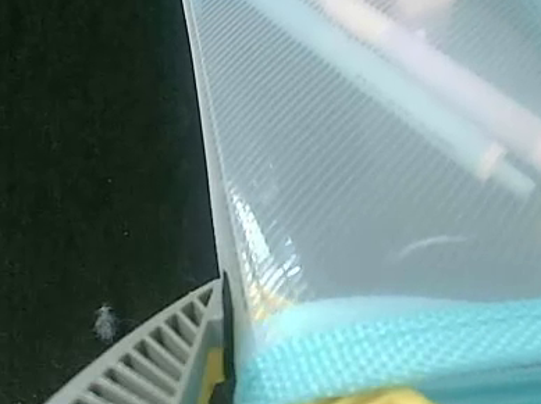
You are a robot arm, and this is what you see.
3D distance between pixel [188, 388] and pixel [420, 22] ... 16.6 cm.
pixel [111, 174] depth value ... 24.6 cm.
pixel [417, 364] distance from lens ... 10.1 cm.
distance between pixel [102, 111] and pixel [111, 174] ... 2.6 cm.
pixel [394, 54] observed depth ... 21.3 cm.
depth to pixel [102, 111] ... 25.1 cm.
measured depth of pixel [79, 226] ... 24.4 cm.
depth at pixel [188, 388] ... 10.3 cm.
